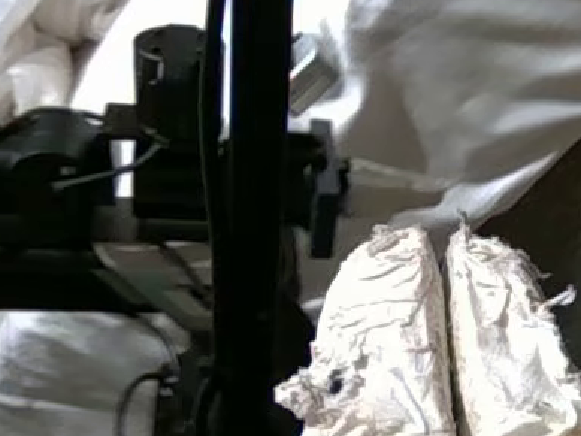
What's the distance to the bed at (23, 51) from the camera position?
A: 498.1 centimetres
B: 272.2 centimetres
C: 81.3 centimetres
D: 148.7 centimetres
D
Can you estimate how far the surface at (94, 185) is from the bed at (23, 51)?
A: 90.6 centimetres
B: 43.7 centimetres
A
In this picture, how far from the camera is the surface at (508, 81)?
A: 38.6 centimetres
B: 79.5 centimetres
B
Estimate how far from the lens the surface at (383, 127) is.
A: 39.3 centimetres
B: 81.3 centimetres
B
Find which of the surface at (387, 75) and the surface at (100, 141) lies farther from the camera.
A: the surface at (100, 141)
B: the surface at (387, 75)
B
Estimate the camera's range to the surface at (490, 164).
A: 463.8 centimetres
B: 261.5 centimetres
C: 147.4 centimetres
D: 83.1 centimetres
D
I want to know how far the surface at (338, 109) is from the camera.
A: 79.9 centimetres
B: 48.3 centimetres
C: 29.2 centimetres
A
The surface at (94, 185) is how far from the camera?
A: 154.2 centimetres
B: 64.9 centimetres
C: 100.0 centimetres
B
